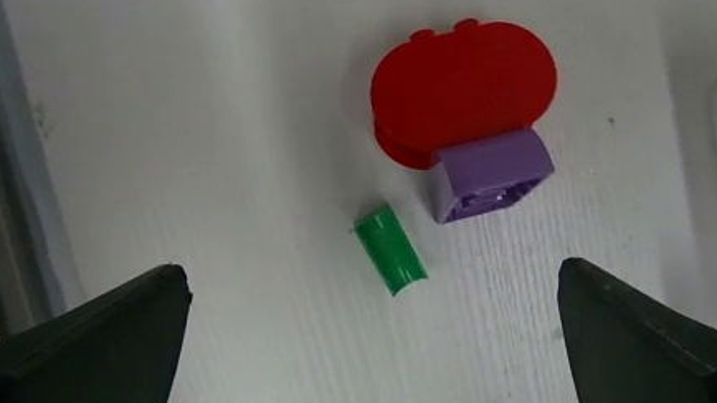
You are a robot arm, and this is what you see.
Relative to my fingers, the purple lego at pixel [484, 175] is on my right.
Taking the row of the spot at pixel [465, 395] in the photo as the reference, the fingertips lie above it.
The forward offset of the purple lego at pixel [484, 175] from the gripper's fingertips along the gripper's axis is 0.051 metres.
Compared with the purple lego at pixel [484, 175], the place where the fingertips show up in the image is lower.
